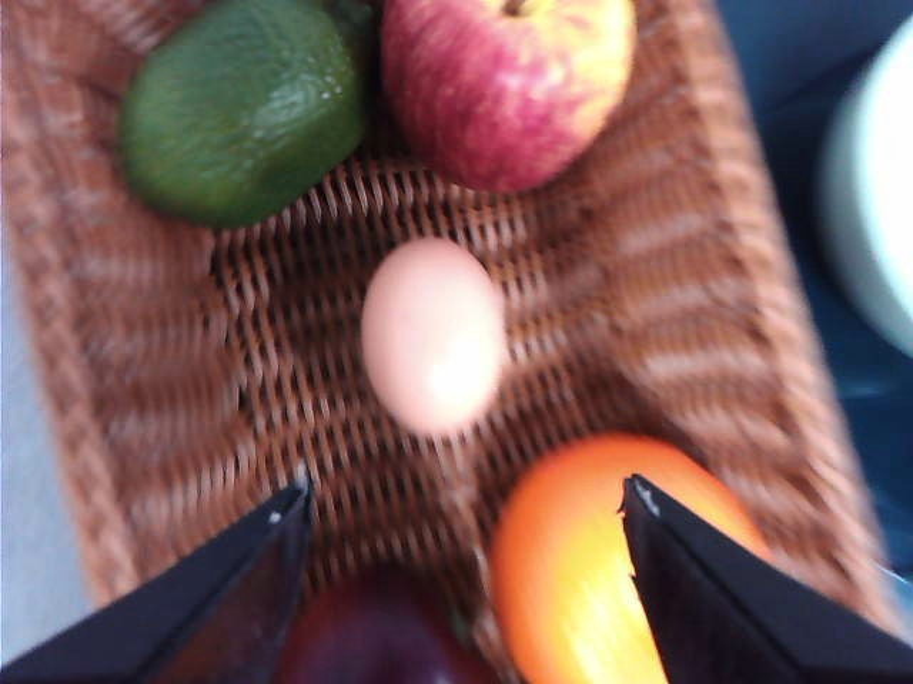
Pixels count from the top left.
Prompt: depth of the red apple located at (502, 89)
[1] 8.8 cm
[2] 16.2 cm
Response: 2

Prompt: The egg located at (432, 314): how wide?
[1] 35.9 cm
[2] 4.2 cm
[3] 17.5 cm
[4] 8.6 cm
Response: 2

Prompt: How far is the egg located at (432, 314) to the red apple located at (502, 89)?
[1] 3.7 cm
[2] 6.3 cm
Response: 2

